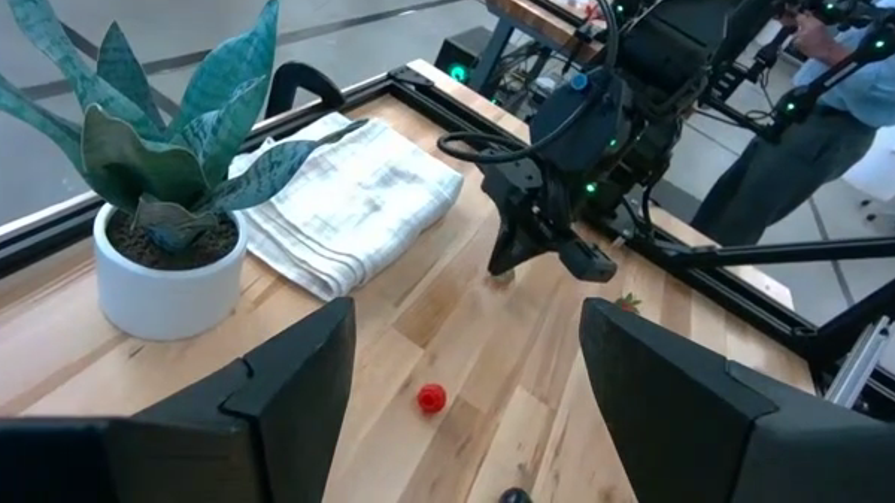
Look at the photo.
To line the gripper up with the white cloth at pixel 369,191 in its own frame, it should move 8 cm to the left and 8 cm down.
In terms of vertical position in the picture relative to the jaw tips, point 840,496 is further down.
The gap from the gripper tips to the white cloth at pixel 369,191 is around 44 cm.
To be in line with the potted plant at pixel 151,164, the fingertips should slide 15 cm to the left.
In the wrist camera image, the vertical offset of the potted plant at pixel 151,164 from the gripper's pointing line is 1 cm up.
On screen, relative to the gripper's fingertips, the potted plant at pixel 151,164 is higher.
